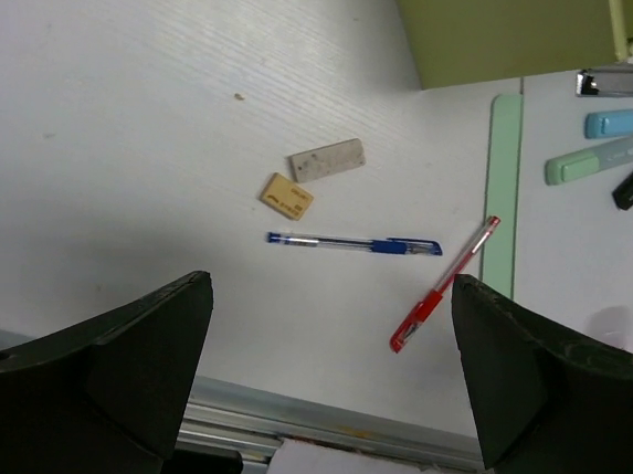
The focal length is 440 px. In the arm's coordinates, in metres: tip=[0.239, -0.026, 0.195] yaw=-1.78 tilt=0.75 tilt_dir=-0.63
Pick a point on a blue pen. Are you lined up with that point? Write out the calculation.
Blue pen: pixel (393, 245)
Where the gripper would land, going straight down: (250, 207)
Gap right in the image ≈ 0.115 m
Gap up in the image ≈ -0.037 m
Image right, in the arm's axes = (cos(yaw), sin(yaw)) = (cos(-1.78), sin(-1.78)) = (-0.208, -0.978)
Image up, in the arm's axes = (-sin(yaw), cos(yaw)) = (0.978, -0.208)
Move = gap right × image right + gap up × image up = 0.115 × (-0.208, -0.978) + (-0.037) × (0.978, -0.208) = (-0.060, -0.105) m
Target = tip + move = (0.239, -0.026) + (-0.060, -0.105) = (0.179, -0.131) m
Length of the move = √((-0.060)² + (-0.105)²) = 0.121 m
Lined up (within 0.02 m)? 0.121 ≥ 0.02, so no
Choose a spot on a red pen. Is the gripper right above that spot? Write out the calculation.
Red pen: pixel (423, 309)
Where the gripper would land, going straight down: (250, 207)
Gap right in the image ≈ 0.146 m
Gap up in the image ≈ -0.098 m
Image right, in the arm's axes = (cos(yaw), sin(yaw)) = (cos(-1.78), sin(-1.78)) = (-0.208, -0.978)
Image up, in the arm's axes = (-sin(yaw), cos(yaw)) = (0.978, -0.208)
Move = gap right × image right + gap up × image up = 0.146 × (-0.208, -0.978) + (-0.098) × (0.978, -0.208) = (-0.126, -0.122) m
Target = tip + move = (0.239, -0.026) + (-0.126, -0.122) = (0.113, -0.148) m
Length of the move = √((-0.126)² + (-0.122)²) = 0.175 m
Lined up (within 0.02 m)? 0.175 ≥ 0.02, so no
